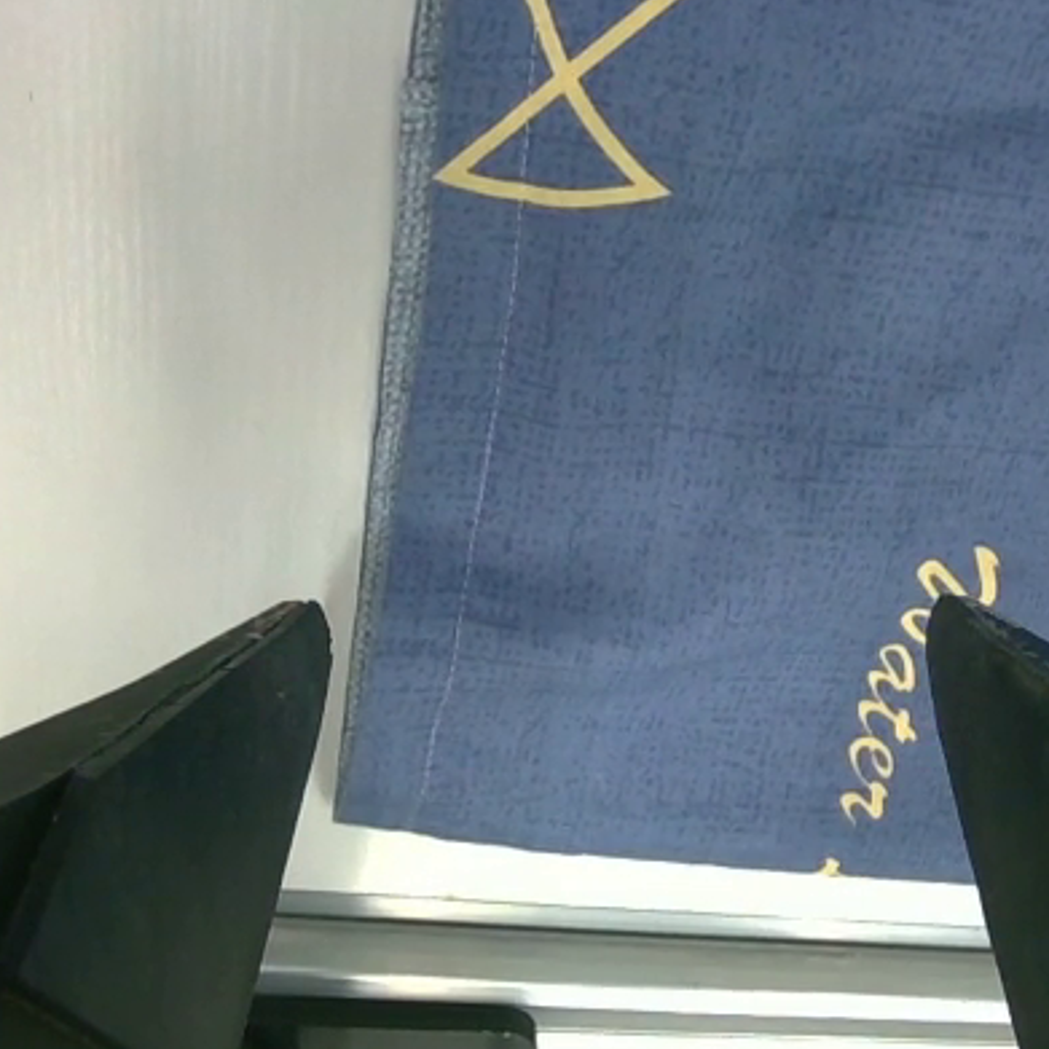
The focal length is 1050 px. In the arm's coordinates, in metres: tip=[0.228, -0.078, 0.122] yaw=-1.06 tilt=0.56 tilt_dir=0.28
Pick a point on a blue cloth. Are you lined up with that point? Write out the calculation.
Blue cloth: at (999, 245)
Going straight down, the gripper lands at: (566, 434)
Gap right in the image ~ 0.102 m
Gap up in the image ~ 0.041 m
Image right, in the arm's axes = (cos(yaw), sin(yaw)) = (cos(-1.06), sin(-1.06)) = (0.489, -0.872)
Image up, in the arm's axes = (-sin(yaw), cos(yaw)) = (0.872, 0.489)
Move = gap right * image right + gap up * image up = 0.102 * (0.489, -0.872) + 0.041 * (0.872, 0.489) = (0.086, -0.069) m
New position = tip + move = (0.228, -0.078) + (0.086, -0.069) = (0.314, -0.147) m
Distance to move = sqrt(0.086**2 + (-0.069)**2) = 0.110 m
Lined up (within 0.02 m)? 0.110 >= 0.02, so no
